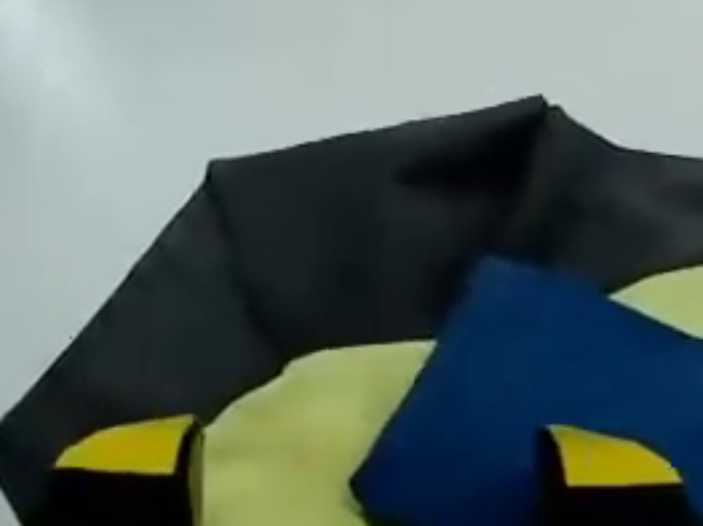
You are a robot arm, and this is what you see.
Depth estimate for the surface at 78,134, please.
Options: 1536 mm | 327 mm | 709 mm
327 mm
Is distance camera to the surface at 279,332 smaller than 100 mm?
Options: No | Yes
No
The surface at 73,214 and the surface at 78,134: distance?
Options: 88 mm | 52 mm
88 mm
